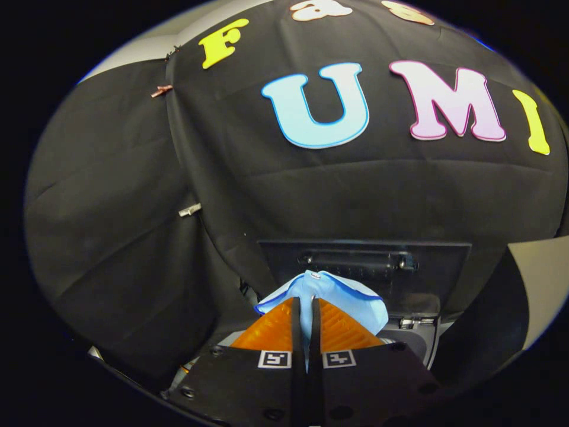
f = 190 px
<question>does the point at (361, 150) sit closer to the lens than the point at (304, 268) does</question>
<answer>No.</answer>
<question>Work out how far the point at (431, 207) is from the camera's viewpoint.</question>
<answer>Roughly 19.6 inches.</answer>
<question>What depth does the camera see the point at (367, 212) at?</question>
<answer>Roughly 24.1 inches.</answer>
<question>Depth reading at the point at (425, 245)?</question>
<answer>Roughly 8.8 inches.</answer>
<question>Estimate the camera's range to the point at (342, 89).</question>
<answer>Roughly 17.6 inches.</answer>
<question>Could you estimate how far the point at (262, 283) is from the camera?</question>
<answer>Roughly 40.5 inches.</answer>
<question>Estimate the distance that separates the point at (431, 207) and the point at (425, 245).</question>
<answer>Roughly 15.6 inches.</answer>
